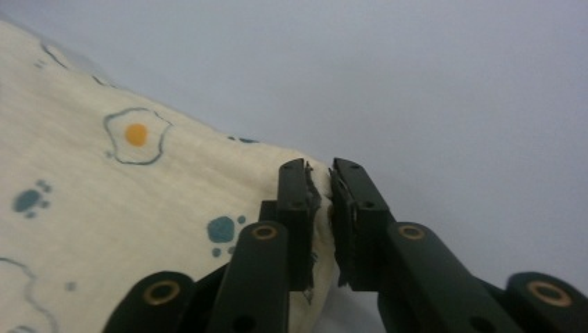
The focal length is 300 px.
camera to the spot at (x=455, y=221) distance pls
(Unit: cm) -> About 11.9 cm.
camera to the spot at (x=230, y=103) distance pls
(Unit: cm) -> About 15.3 cm.
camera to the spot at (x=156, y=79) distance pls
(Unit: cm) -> About 16.5 cm.
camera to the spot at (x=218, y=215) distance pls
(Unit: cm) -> About 10.5 cm.
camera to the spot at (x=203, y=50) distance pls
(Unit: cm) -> About 17.2 cm.
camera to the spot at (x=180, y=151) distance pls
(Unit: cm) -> About 12.3 cm.
